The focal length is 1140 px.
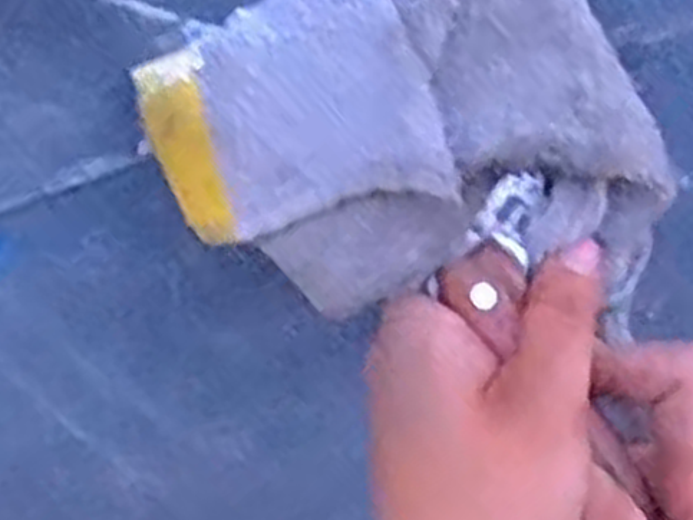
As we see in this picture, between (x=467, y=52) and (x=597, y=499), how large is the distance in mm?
135

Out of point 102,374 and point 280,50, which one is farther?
point 102,374

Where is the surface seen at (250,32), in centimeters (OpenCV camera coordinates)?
(-2.8, -6.6, 33.8)

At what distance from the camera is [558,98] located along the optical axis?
332 millimetres

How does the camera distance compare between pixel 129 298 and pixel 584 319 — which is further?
pixel 129 298

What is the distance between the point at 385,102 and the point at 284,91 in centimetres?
3.0

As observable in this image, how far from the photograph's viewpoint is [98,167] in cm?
37.1

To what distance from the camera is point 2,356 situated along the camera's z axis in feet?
1.390

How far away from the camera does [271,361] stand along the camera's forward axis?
479mm

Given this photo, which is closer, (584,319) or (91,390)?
(584,319)

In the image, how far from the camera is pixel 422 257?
34.4 centimetres

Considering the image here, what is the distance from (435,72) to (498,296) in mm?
69

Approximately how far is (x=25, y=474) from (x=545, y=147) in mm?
286

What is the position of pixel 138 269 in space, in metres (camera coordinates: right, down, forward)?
(-0.074, 0.004, 0.413)

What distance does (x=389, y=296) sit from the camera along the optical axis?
34.9 centimetres

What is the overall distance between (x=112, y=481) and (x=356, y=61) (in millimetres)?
268

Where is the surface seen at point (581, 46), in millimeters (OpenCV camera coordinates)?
(69, -62, 333)

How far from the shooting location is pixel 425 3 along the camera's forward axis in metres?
0.331

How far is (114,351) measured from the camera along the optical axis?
445 mm

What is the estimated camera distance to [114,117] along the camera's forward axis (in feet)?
1.183

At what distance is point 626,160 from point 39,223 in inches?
7.43
